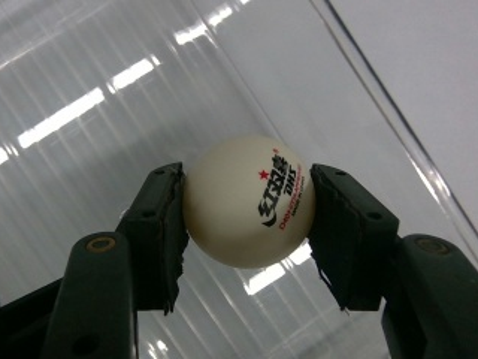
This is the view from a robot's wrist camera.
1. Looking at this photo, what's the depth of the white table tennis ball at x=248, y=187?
8.5 centimeters
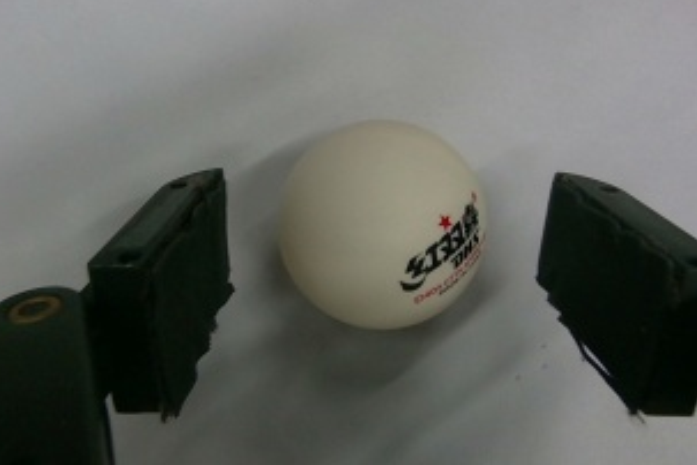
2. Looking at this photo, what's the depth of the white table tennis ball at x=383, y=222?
7.9 centimeters
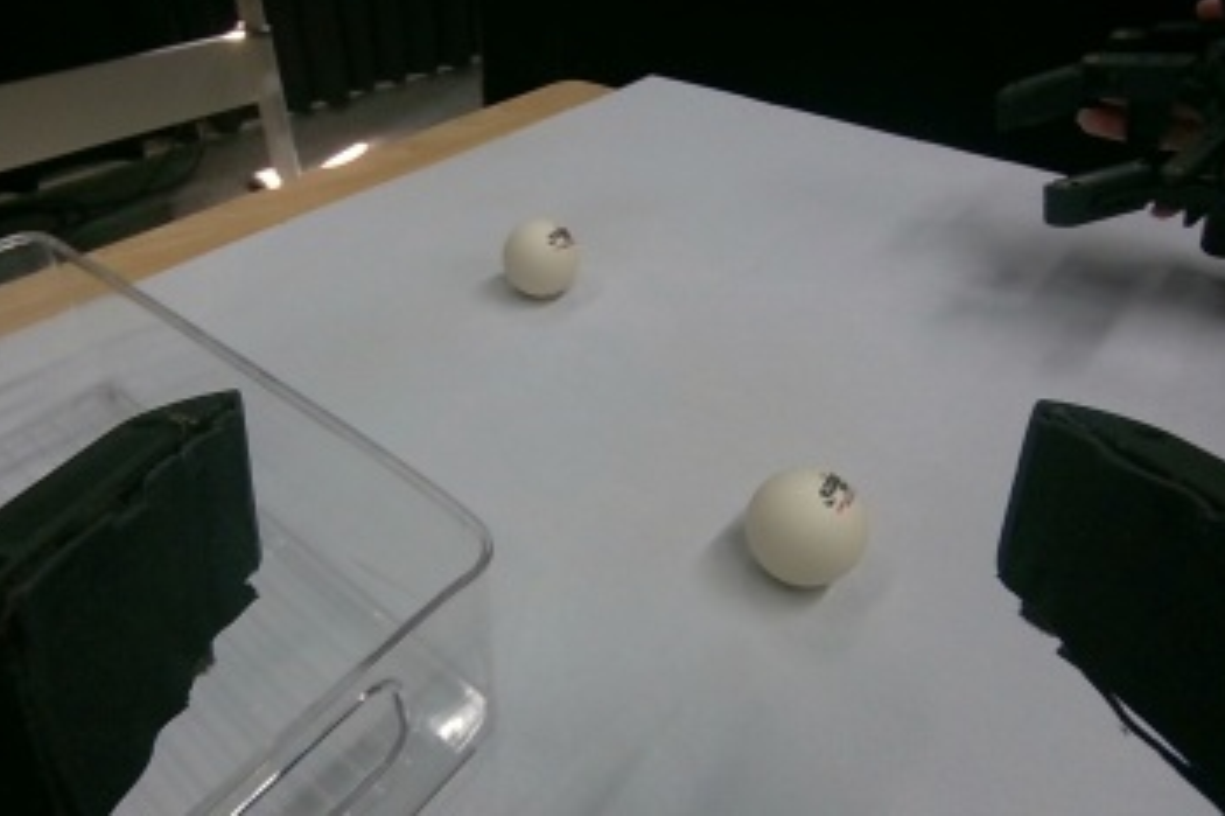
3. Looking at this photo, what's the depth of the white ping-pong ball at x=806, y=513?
24.4 centimeters
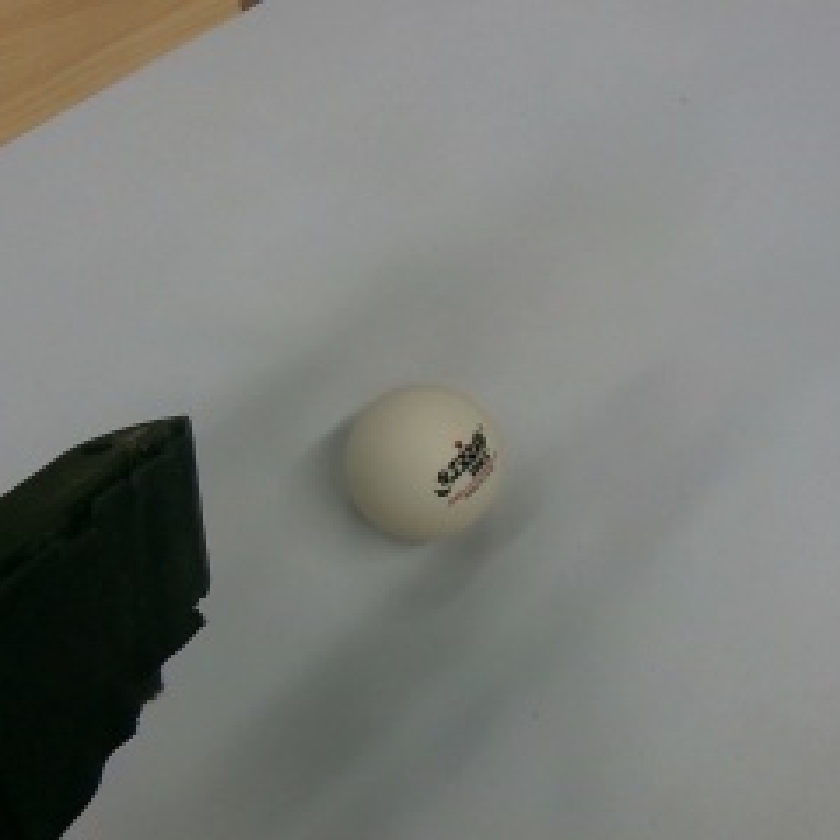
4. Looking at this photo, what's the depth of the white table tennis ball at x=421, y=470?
17.8 centimeters
